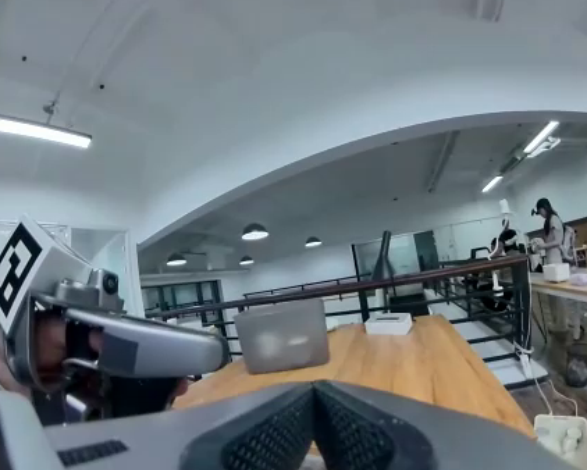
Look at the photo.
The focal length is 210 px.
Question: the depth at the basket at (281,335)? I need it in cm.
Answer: That's 69.7 centimetres.

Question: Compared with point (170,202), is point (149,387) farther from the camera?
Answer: nope

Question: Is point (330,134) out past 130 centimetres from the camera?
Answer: yep

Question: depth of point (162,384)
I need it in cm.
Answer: I'd say 9.8 centimetres.

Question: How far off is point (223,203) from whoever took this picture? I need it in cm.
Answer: Roughly 252.9 centimetres.

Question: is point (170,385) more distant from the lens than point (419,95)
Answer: nope

